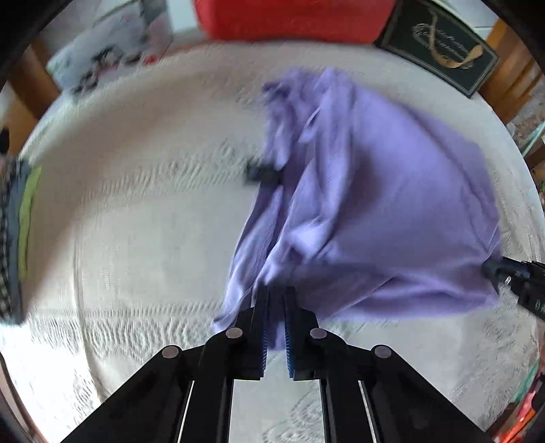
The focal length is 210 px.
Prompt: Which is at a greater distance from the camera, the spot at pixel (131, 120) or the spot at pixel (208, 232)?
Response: the spot at pixel (131, 120)

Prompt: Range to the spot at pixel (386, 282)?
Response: 12.7 centimetres

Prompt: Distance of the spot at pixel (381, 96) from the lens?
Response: 18.6 centimetres

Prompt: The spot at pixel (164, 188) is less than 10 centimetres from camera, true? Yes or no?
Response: no

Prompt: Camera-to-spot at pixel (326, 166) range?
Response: 14.5 centimetres

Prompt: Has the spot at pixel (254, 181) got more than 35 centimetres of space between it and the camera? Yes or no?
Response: no

